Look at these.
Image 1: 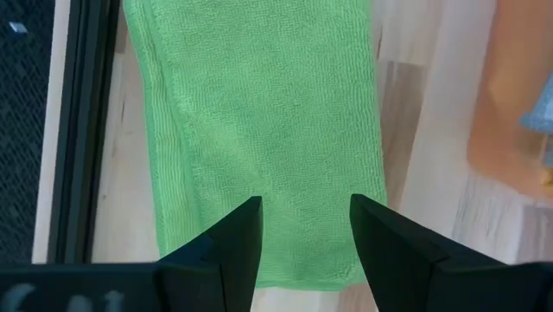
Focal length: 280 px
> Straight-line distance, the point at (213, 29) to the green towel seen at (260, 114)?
2.5 in
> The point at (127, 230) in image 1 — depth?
8.4 in
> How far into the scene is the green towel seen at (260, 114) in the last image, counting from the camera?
7.4 in
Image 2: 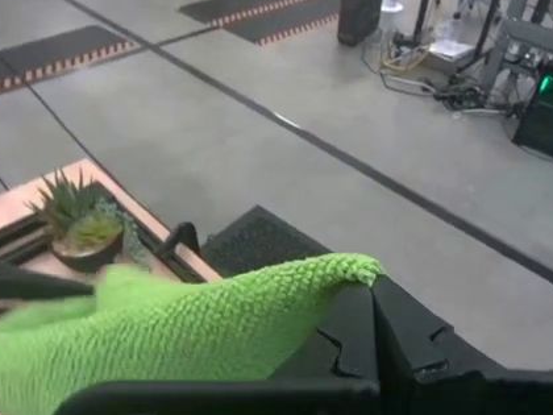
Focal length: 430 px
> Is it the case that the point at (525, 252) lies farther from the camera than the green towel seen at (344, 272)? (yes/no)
Yes
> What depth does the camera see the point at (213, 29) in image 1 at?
7.2 in
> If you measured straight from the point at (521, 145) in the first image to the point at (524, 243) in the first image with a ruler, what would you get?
4.1 in
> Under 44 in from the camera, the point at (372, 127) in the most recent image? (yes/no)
No
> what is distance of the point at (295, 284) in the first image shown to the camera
7.3 in
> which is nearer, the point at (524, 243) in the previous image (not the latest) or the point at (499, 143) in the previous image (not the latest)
The point at (499, 143) in the previous image (not the latest)
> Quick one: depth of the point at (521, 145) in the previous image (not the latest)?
6.1 in
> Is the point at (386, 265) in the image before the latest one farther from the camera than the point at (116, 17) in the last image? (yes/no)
No
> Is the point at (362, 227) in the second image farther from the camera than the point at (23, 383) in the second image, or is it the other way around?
The point at (362, 227) in the second image
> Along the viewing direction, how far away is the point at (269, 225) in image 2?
44.2 in
